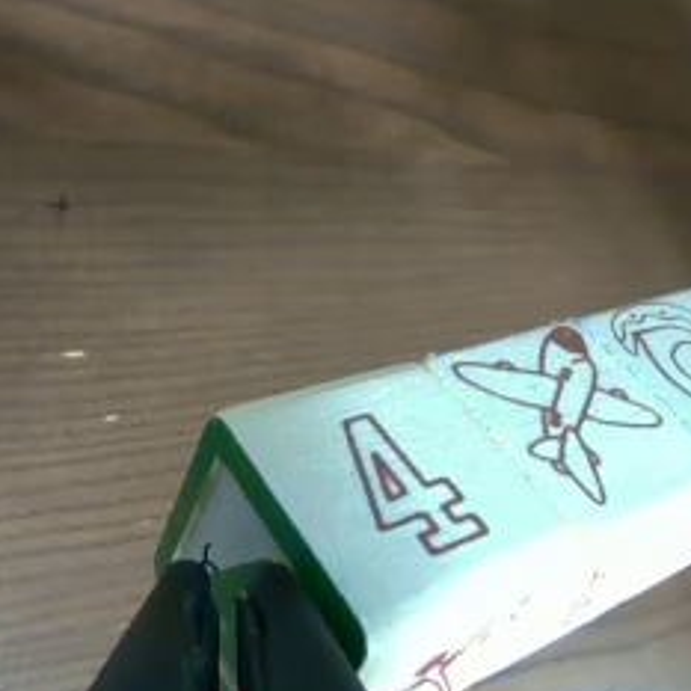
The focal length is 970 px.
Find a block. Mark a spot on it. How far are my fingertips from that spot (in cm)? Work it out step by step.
Where the fingertips would meet: pixel (222, 613), depth ≈ 9.5 cm
Block: pixel (478, 487), depth ≈ 10.2 cm
Ahead = object depth − fingertip depth = 10.2 − 9.5 = 0.7 cm
Right of the fingertips ≈ 2.7 cm
Down from the fingertips ≈ -1.1 cm
Distance = √(ahead² + right² + down²) = √(0.7² + 2.7² + (-1.1)²) = 3.0 cm
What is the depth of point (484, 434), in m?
0.109
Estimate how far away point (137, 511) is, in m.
0.232
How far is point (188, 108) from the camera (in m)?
0.252
